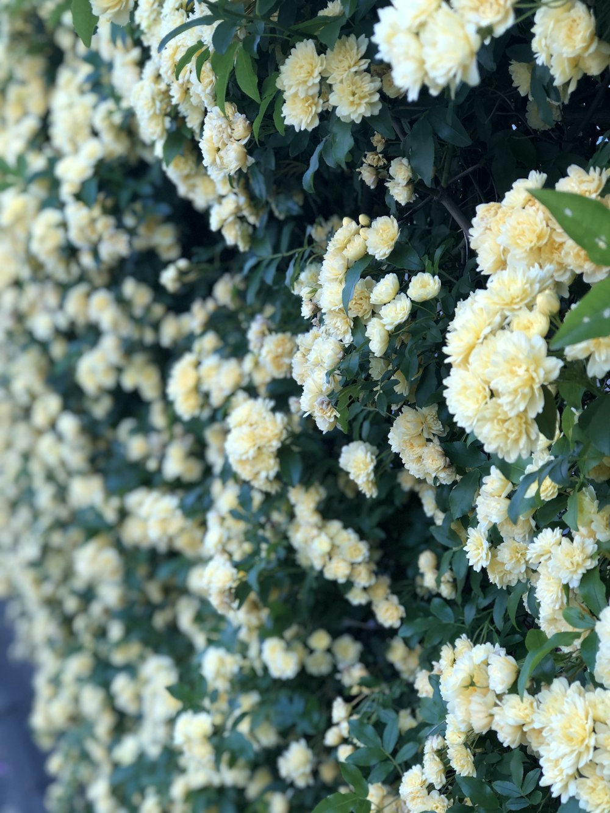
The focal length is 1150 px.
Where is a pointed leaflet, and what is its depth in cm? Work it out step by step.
Position in the image: (246, 75)
Edge pixels: (239, 49), (255, 100)
Size in the image = √((255 − 239)² + (100 − 49)²) = 53 px
Actual size ≈ 3.5 cm
Distance = focal length × actual size / size in the image = 1150 × 3.5 / 53 = 75.9 cm
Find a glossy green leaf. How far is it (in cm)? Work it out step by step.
Position in the image: (223, 72)
Edge pixels: (223, 113), (232, 42)
Size in the image = √((232 − 223)² + (113 − 42)²) = 72 px
Actual size ≈ 4.6 cm
Distance = focal length × actual size / size in the image = 1150 × 4.6 / 72 = 73.5 cm
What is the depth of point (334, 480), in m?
0.974
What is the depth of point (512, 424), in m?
0.626
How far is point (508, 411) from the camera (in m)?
0.619
